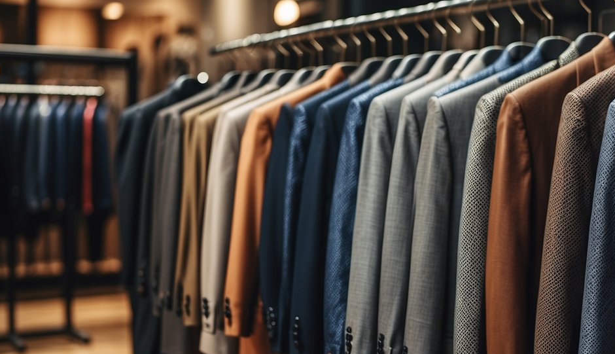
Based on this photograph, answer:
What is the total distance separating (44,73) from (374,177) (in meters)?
5.17

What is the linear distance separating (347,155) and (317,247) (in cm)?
24

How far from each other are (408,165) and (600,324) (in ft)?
1.86

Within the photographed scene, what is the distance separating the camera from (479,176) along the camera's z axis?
1.56 metres

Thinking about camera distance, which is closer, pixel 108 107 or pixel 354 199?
pixel 354 199

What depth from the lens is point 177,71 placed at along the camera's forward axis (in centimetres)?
674

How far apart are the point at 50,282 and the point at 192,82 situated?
4.22 metres

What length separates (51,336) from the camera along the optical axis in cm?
524

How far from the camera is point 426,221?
5.39ft

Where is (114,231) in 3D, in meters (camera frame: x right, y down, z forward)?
(-1.67, 0.47, 6.93)

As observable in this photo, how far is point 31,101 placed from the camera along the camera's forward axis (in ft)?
17.6

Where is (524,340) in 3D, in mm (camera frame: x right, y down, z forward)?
(414, 312, 1483)

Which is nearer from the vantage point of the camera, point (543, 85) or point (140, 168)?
point (543, 85)

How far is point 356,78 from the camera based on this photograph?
88.6 inches

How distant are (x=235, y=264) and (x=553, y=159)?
0.99m

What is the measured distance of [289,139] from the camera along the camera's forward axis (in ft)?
7.00

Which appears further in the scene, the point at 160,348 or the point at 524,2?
the point at 160,348

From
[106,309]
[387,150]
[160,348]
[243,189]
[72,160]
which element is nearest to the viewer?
[387,150]

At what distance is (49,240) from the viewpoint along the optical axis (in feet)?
21.8

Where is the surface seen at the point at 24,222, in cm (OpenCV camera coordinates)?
(-183, 30, 520)

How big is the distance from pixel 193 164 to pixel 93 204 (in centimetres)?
302

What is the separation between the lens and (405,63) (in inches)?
83.5

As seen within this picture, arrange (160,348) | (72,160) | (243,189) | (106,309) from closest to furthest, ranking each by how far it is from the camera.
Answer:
(243,189)
(160,348)
(72,160)
(106,309)
